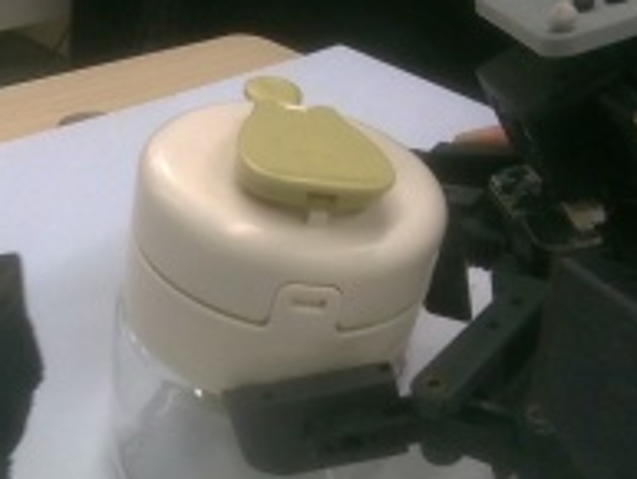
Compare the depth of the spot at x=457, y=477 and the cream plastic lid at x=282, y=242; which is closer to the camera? That's the cream plastic lid at x=282, y=242.
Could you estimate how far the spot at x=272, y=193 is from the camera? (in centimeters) Roughly 15.4 centimeters.
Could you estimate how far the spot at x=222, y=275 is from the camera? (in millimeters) It's about 157 millimeters away.
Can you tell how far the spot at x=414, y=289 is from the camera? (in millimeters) Its depth is about 172 millimeters.
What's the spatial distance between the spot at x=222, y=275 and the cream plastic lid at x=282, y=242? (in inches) Straight line: 0.6 inches.
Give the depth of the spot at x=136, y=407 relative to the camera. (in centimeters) It's roughly 19.6 centimeters from the lens.
